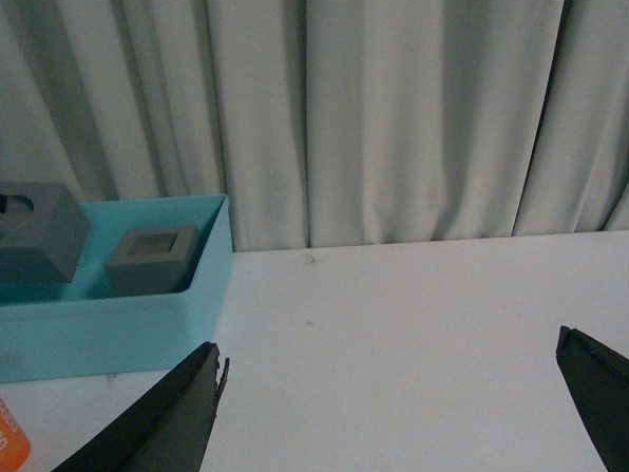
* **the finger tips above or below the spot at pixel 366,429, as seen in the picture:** above
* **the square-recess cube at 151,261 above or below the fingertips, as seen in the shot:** above
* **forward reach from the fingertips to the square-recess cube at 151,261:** 33 cm
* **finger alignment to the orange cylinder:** left by 28 cm, down by 25 cm
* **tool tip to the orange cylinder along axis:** 14 cm
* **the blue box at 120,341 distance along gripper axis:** 24 cm
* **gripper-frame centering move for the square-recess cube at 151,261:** left by 22 cm, down by 18 cm
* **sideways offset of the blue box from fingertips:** left by 23 cm
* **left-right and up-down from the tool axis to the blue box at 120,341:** left by 23 cm, down by 22 cm
